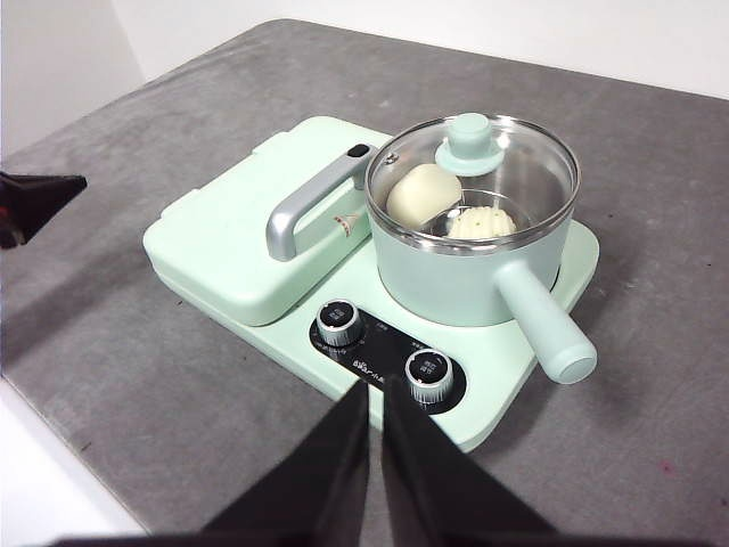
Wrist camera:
Operator: What is the Euclidean distance between the small steamer near <474, 261> and the green knob near <472, 138>?
Robot: about 0.08 meters
Operator: Straight-line distance, pixel <127, 345> to pixel <136, 512>?
Robot: about 0.17 meters
Operator: Judging by depth only, is pixel <136, 512> nearer to the viewer than pixel <127, 345>?
Robot: yes
Operator: How far back from the lens is the small steamer near <474, 261>?
Robot: about 0.35 meters
Operator: Find the distance between the green knob near <472, 138> and the camera.
Robot: about 0.35 meters
